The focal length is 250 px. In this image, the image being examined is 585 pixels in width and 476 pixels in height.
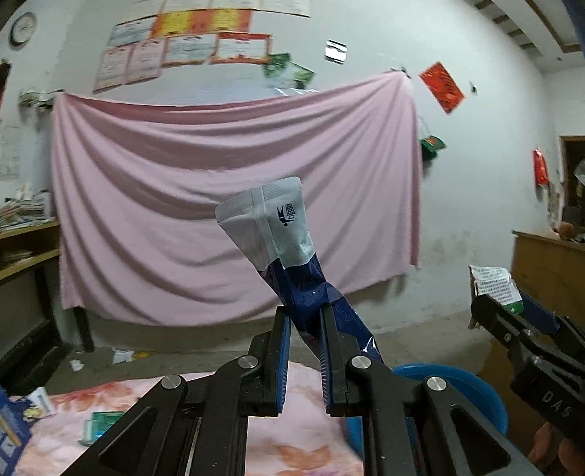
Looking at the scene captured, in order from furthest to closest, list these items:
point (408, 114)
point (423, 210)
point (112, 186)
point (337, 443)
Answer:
point (423, 210) > point (408, 114) > point (112, 186) > point (337, 443)

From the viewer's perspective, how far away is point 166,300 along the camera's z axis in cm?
90.6

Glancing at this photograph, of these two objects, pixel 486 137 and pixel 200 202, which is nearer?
pixel 200 202

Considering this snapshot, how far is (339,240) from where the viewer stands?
1070 mm

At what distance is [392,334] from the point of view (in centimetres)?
125.1

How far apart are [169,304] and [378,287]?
1008 millimetres

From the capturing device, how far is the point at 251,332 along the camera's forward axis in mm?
1121

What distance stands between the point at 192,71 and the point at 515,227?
249.7 cm

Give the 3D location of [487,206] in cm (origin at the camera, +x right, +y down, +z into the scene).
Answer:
(136.2, -24.1, 135.7)

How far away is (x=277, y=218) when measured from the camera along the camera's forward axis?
3.84 inches

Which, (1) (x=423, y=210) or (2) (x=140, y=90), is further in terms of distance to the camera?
(1) (x=423, y=210)

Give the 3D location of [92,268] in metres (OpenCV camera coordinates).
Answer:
(-0.836, 0.115, 0.789)

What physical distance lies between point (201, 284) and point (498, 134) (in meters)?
2.228

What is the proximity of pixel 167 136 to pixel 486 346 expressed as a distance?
6.240ft

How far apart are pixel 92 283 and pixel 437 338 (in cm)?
176.2

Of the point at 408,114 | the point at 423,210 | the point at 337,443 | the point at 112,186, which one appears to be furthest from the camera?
the point at 423,210

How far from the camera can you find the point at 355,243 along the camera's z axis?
3.562 feet

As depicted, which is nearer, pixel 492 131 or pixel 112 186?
pixel 112 186

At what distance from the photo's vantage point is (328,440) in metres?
0.201

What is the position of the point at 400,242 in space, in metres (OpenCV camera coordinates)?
(0.517, 0.016, 1.121)

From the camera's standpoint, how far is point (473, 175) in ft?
4.236

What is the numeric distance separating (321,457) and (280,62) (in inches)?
51.44

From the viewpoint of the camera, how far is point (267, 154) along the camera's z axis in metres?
0.983
